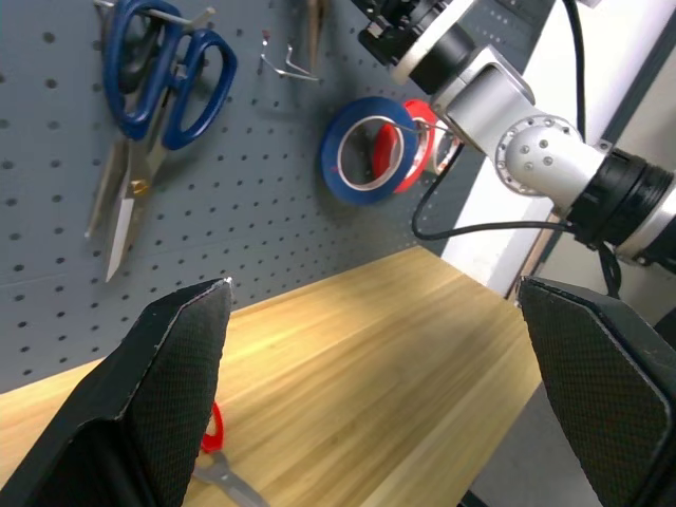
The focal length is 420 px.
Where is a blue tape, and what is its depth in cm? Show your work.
Pixel: (360, 110)
Opposite edges: (341, 199), (394, 101)
Size in the image = √((394 − 341)² + (199 − 101)²) = 111 px
Actual size ≈ 11.9 cm
Distance from the camera = focal length × actual size ÷ size in the image = 420 × 11.9 ÷ 111 = 45.0 cm
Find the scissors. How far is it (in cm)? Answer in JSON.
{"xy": [217, 474], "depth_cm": 31.2}
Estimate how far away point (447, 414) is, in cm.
43.2
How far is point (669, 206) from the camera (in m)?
0.253
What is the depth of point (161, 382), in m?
0.066
